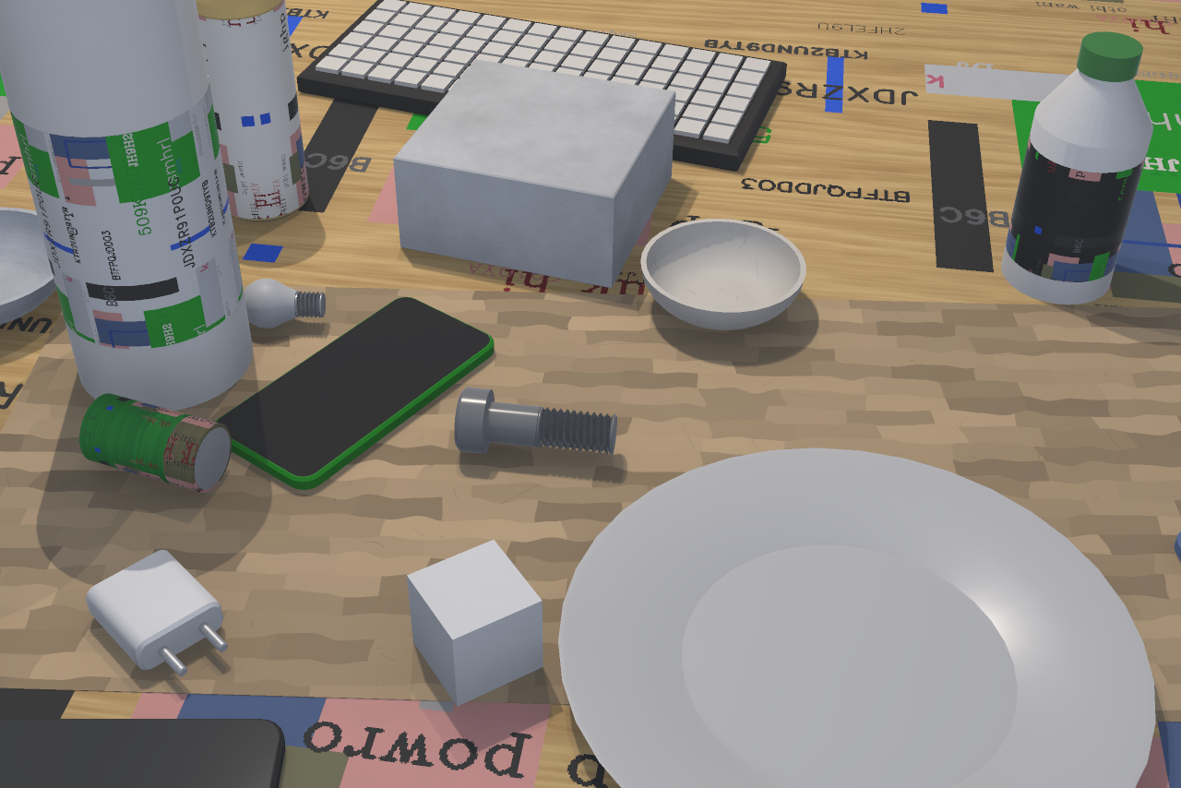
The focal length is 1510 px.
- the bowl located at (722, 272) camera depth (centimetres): 84.0
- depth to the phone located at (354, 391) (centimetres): 75.0
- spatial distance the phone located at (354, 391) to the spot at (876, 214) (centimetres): 34.0
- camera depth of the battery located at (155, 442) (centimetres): 68.8
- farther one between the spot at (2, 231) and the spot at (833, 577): spot at (2, 231)
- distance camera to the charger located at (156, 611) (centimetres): 62.3
